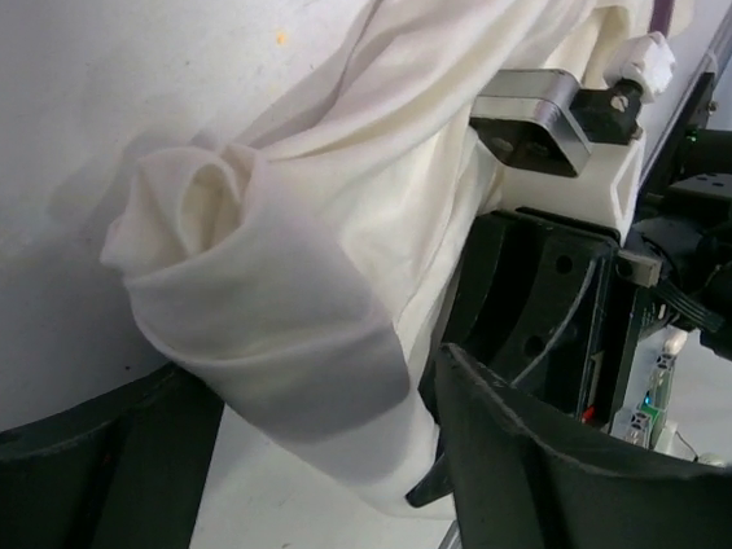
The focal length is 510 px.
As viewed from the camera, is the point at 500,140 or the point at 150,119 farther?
the point at 500,140

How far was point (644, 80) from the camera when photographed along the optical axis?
175mm

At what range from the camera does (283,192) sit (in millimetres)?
111

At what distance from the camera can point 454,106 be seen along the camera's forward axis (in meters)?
0.162

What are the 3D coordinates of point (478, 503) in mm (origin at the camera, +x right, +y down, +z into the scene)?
(23, 46, 101)

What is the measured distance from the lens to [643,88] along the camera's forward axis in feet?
0.584

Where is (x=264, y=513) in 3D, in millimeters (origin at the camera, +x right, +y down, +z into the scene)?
(-38, 90, 187)

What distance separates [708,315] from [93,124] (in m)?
0.258

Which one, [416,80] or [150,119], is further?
[416,80]

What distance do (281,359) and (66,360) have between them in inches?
1.99

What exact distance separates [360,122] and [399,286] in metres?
0.067

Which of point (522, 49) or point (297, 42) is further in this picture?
point (522, 49)

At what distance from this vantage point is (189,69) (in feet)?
0.397

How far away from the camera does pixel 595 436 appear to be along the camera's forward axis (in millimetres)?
82

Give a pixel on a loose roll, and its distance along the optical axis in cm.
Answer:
[228, 289], 10.7 cm

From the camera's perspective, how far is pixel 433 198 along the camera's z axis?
7.52 inches

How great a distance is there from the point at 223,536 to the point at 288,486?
0.030 meters

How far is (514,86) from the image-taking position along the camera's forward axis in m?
0.185
